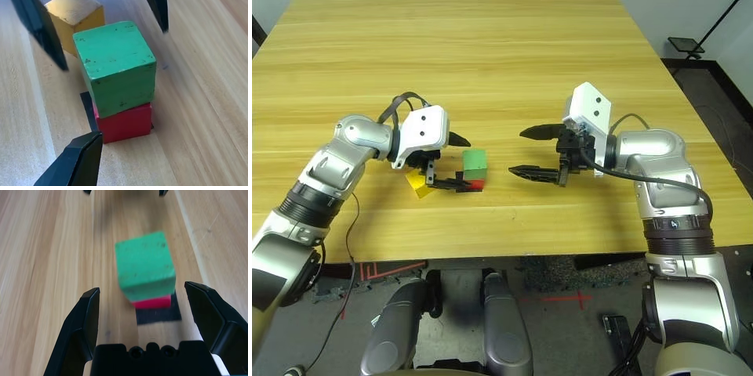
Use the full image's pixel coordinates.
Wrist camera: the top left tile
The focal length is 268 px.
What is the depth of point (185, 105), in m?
0.233
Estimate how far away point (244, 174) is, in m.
0.204
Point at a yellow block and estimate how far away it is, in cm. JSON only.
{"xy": [75, 18], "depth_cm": 22.5}
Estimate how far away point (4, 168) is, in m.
0.195
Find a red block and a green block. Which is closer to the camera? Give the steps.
Red block: at (123, 123), depth ≈ 19.2 cm
Green block: at (115, 65), depth ≈ 14.8 cm
Depths: 14.8 < 19.2
Answer: green block
